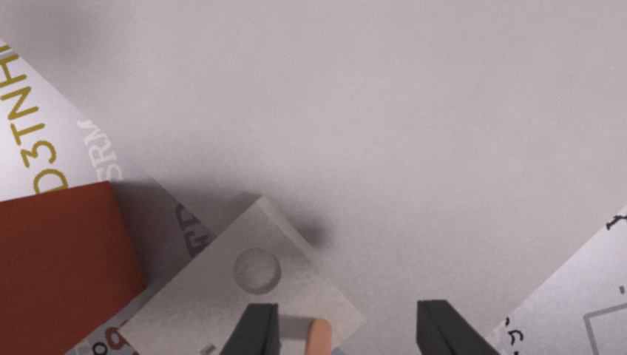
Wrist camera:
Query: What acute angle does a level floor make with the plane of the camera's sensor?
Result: 7°
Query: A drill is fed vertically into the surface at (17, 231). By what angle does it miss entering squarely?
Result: 90°
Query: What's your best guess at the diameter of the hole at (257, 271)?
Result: 21 millimetres
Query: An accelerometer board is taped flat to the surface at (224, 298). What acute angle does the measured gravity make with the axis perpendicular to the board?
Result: 0°
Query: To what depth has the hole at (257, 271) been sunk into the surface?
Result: 6 millimetres
